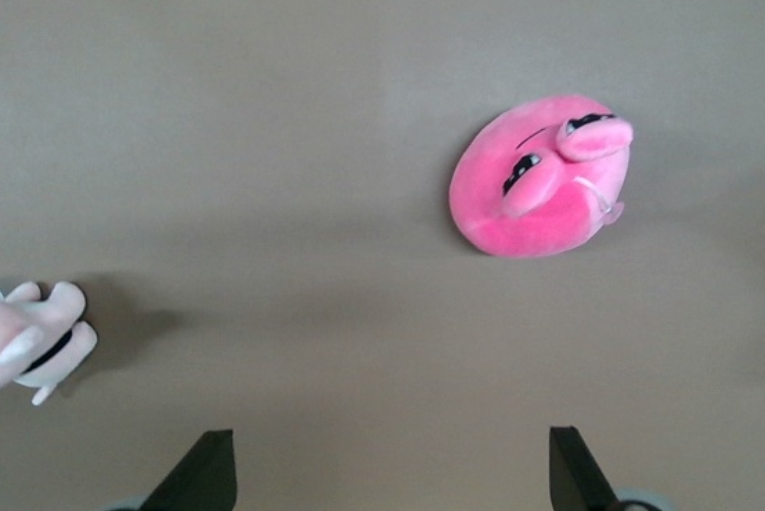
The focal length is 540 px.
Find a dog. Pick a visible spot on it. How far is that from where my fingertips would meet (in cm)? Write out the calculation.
Where the fingertips would meet: pixel (392, 436), depth ~ 16.4 cm
Dog: pixel (31, 339), depth ~ 52.5 cm
Forward = object depth - fingertip depth = 52.5 - 16.4 = 36.1 cm
Right of the fingertips ~ -38.3 cm
Down from the fingertips ~ 3.8 cm
Straight-line distance = sqrt(forward**2 + right**2 + down**2) = sqrt(36.1**2 + (-38.3)**2 + 3.8**2) = 52.8 cm
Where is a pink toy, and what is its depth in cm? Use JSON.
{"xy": [536, 179], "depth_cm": 45.1}
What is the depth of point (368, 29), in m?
0.596
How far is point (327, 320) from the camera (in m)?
0.650
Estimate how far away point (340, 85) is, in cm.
60.6
